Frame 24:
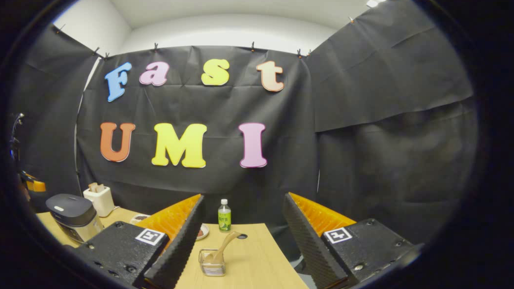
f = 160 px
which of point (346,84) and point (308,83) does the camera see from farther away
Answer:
Point (308,83)
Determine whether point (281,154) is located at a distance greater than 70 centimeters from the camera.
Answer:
Yes
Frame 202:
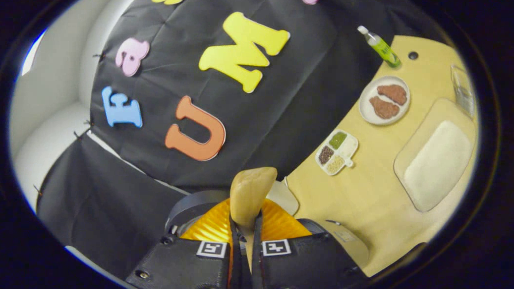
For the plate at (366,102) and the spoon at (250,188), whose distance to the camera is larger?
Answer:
The plate
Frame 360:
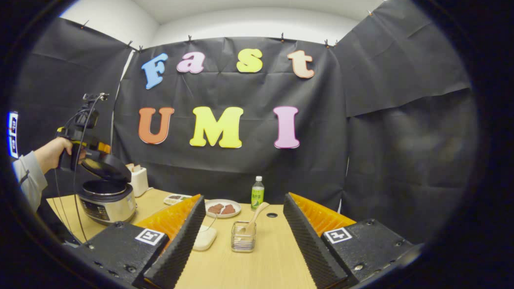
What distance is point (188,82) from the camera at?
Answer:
About 103.7 centimeters
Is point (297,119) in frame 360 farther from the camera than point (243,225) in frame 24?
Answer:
Yes
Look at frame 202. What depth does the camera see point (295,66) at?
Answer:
About 56.7 centimeters
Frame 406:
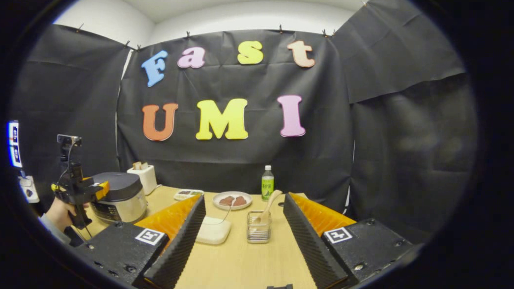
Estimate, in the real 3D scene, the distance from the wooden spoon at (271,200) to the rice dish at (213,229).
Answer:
About 22.9 centimeters
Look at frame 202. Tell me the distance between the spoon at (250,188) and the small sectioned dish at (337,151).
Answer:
About 51.4 centimeters
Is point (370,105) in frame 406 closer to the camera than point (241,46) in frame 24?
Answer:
Yes
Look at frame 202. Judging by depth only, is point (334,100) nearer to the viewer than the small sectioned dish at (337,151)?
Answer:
No
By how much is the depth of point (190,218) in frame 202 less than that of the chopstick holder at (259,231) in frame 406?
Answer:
25.3 centimeters
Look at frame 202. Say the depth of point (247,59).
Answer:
About 56.3 centimeters
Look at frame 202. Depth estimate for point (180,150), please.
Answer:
About 76.6 centimeters
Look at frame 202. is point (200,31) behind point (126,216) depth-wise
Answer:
No
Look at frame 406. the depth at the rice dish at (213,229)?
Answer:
About 43.4 centimeters
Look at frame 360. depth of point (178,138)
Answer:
About 102.4 centimeters
